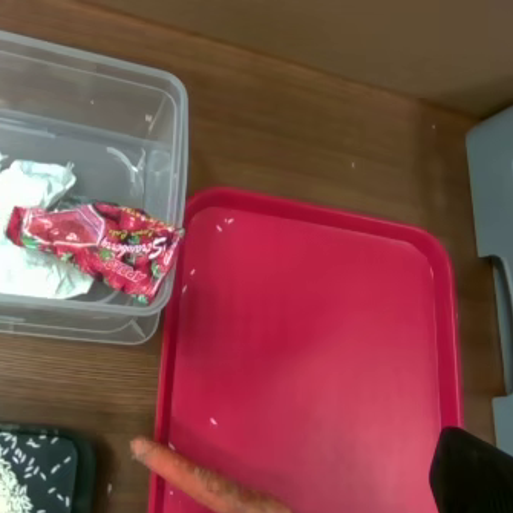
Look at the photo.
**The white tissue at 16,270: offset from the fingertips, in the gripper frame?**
13.8 cm to the left, then 9.2 cm down, then 27.6 cm forward

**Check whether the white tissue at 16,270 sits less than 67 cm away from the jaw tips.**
Yes

